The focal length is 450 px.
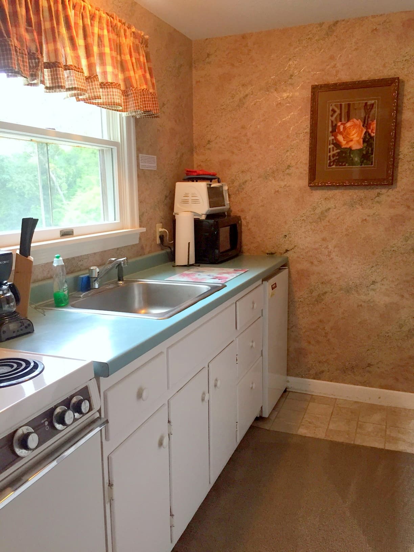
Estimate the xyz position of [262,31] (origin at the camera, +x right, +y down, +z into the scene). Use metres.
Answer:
(0.35, -1.53, 2.84)

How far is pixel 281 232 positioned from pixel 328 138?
0.65m

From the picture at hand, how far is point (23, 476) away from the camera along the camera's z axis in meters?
0.91

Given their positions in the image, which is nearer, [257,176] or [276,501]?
[276,501]

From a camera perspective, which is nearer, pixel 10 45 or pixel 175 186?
pixel 10 45

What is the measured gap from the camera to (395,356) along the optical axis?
2.87 m

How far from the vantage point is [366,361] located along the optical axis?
2.94 meters

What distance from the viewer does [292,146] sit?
2.89 metres

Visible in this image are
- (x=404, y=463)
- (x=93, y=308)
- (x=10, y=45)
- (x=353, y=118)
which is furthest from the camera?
(x=353, y=118)

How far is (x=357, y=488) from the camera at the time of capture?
2111 mm

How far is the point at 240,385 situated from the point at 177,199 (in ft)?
3.89

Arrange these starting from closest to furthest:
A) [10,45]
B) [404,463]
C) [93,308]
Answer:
1. [10,45]
2. [93,308]
3. [404,463]

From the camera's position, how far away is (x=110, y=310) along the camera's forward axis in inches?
78.2

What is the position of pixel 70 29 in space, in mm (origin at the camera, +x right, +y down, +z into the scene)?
(-517, -937, 1728)

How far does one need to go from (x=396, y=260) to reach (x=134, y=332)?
1958mm

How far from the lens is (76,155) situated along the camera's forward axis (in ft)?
7.06

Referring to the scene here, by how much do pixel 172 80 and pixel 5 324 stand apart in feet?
6.59

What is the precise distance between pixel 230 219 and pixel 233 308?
872 mm

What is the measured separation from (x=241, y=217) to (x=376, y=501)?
5.99ft

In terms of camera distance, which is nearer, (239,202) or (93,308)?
(93,308)

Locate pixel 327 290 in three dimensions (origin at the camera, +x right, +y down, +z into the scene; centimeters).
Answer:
(78, 9, 296)

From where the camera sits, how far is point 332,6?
2492mm

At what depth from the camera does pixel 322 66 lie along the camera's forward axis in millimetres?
2752
